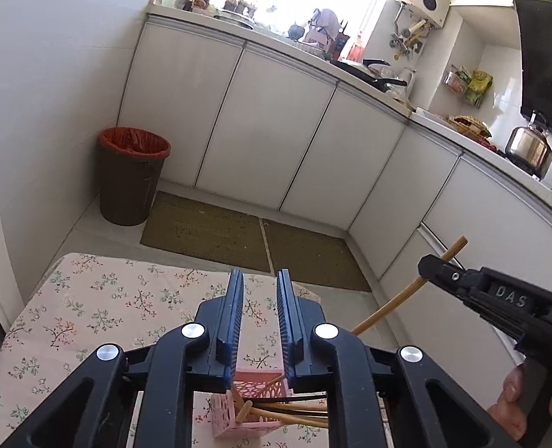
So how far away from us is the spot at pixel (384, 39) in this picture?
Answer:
About 1.358 meters.
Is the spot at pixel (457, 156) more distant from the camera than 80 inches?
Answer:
No.
